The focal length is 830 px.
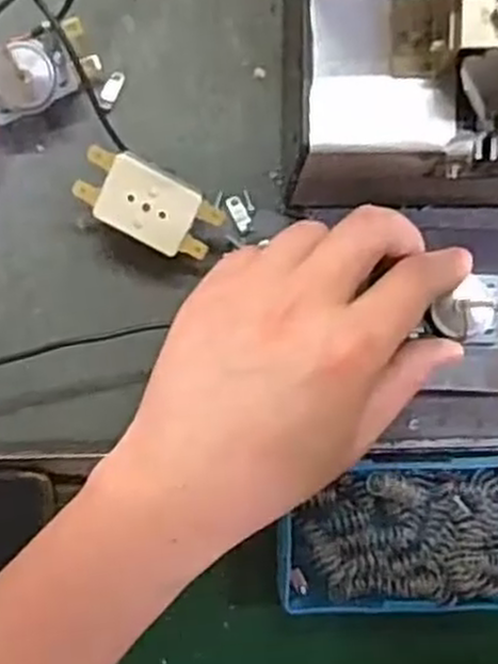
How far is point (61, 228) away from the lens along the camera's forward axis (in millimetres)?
367

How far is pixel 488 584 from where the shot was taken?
374 mm

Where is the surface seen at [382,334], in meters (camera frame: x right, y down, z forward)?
(0.045, 0.002, 0.287)

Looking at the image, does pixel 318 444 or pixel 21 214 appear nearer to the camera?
pixel 318 444

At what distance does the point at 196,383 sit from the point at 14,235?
130mm

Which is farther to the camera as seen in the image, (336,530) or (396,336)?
(336,530)

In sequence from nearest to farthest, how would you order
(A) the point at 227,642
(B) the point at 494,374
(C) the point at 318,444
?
1. (C) the point at 318,444
2. (B) the point at 494,374
3. (A) the point at 227,642

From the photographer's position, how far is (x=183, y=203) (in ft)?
1.128

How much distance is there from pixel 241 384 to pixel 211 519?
48 mm

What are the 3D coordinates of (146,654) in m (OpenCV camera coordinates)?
(-0.050, 0.157, 0.383)

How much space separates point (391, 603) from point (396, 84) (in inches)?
8.59

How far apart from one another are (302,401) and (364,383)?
23 mm

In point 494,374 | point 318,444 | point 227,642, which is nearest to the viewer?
point 318,444

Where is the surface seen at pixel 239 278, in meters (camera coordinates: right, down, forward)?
(-0.004, -0.019, 0.309)

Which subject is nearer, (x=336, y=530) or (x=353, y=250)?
(x=353, y=250)

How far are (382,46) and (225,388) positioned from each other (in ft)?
0.414

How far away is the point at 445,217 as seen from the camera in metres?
0.372

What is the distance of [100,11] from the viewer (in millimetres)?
373

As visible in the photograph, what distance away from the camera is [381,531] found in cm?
37.6

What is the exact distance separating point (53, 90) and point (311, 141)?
0.396 ft

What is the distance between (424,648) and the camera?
0.393m

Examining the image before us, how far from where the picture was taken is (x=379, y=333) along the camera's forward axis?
11.27 inches

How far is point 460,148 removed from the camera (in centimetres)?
29.9
